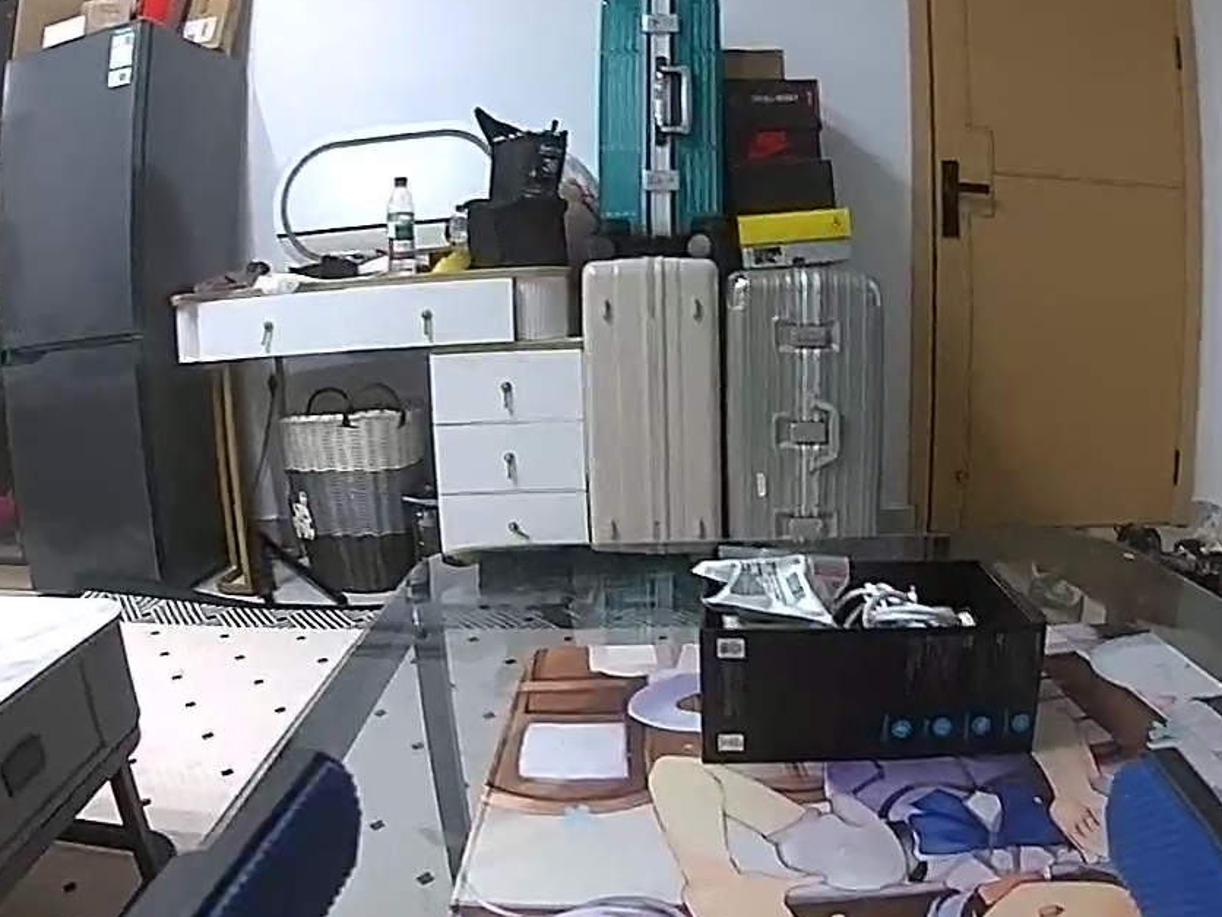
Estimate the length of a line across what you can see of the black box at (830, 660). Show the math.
Physical span ≈ 17.4 cm
Opposite edges: (702, 665), (1042, 654)
Span in the image = sqrt((1042 - 702)^2 + (665 - 654)^2) = 340 px
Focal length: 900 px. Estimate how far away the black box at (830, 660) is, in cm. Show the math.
Distance = focal length * physical span / span in the image = 900 * 17.4 / 340 = 46.1 cm
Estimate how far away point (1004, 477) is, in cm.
255.4
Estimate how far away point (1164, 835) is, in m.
0.094
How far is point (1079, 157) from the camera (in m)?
2.360
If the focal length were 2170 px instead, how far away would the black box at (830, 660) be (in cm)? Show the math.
Distance = focal length * physical span / span in the image = 2170 * 17.4 / 340 = 111.1 cm
